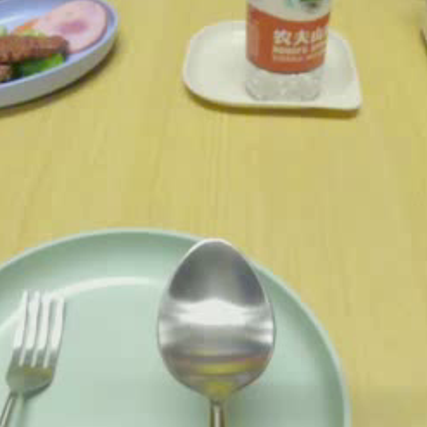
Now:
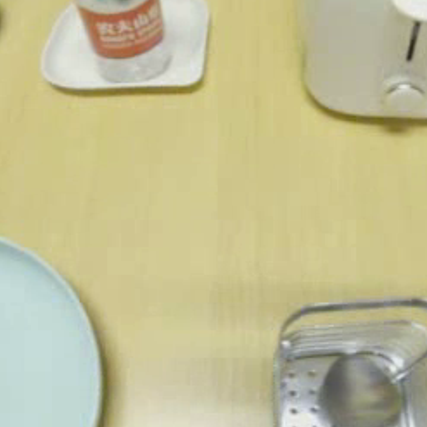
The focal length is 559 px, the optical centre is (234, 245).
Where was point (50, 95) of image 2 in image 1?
[194, 109]
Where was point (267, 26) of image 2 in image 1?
[405, 66]
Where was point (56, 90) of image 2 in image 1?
[200, 105]
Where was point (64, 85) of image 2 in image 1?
[212, 100]
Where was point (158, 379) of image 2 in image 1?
[381, 399]
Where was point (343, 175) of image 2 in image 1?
out of view
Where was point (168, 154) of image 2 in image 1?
[342, 173]
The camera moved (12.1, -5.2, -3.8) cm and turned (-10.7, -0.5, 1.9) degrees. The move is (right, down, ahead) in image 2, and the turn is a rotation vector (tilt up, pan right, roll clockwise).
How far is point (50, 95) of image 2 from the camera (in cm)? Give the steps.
Match in image 1: (194, 109)
Lens distortion: too large to triangulate
Depth ≈ 43.0 cm
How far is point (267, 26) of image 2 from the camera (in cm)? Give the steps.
Match in image 1: (405, 66)
Lens distortion: too large to triangulate
Depth ≈ 45.8 cm
